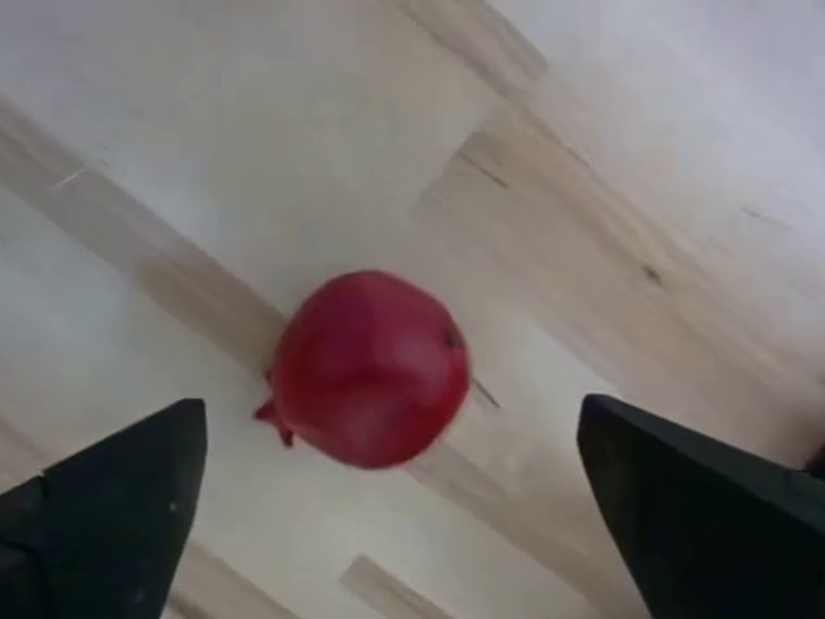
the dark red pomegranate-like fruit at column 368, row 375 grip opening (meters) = 0.04
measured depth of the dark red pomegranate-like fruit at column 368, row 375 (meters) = 0.13
